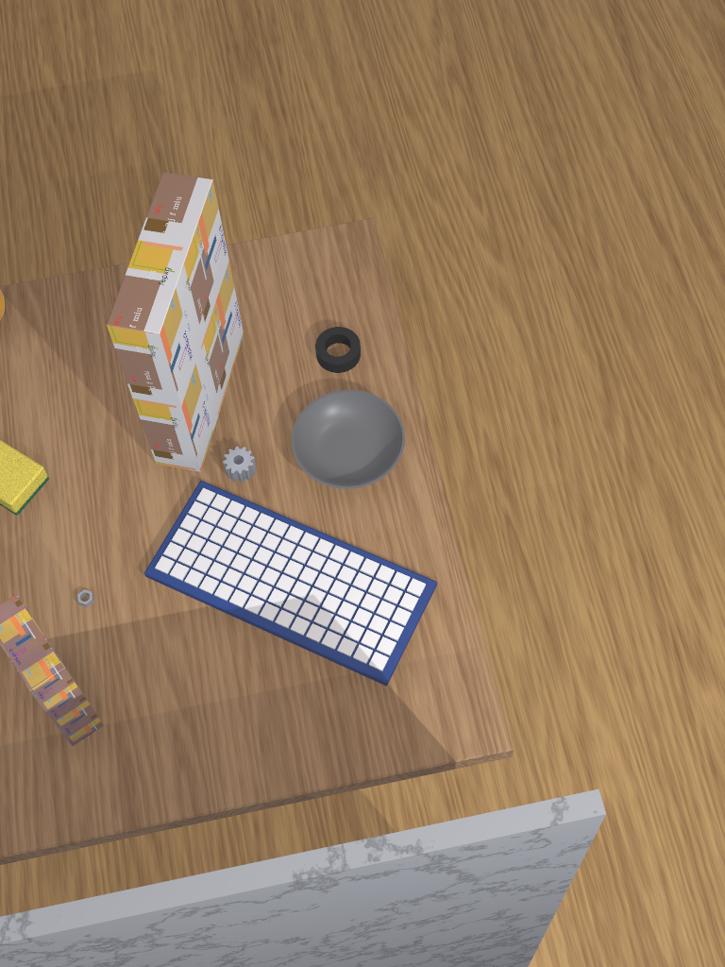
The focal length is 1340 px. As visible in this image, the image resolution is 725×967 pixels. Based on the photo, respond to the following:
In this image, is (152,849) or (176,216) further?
(152,849)

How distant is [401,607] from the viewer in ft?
4.830

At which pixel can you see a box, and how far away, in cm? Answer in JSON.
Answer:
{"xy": [45, 672], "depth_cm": 127.5}

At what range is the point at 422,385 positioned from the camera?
2413mm

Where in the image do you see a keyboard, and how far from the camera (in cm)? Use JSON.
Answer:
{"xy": [293, 582], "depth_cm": 148.7}

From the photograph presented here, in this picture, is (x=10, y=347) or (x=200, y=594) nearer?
(x=200, y=594)

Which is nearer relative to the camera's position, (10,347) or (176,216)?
(176,216)

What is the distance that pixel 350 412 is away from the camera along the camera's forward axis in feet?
5.230

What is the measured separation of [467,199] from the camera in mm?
2606

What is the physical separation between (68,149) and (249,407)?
1313 millimetres

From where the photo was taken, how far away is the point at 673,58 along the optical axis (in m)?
2.759

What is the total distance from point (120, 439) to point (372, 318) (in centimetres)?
34.4

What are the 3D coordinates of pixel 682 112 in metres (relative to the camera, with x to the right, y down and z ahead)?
(0.640, -0.742, 2.690)

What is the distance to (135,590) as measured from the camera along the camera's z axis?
1.508 metres

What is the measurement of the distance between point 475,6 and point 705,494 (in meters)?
1.219

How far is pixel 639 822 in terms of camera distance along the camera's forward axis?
6.692 ft

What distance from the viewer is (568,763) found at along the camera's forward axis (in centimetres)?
208.5

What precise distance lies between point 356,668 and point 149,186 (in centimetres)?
149.7

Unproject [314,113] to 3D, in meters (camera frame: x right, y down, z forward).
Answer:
(-0.097, -0.749, 2.722)
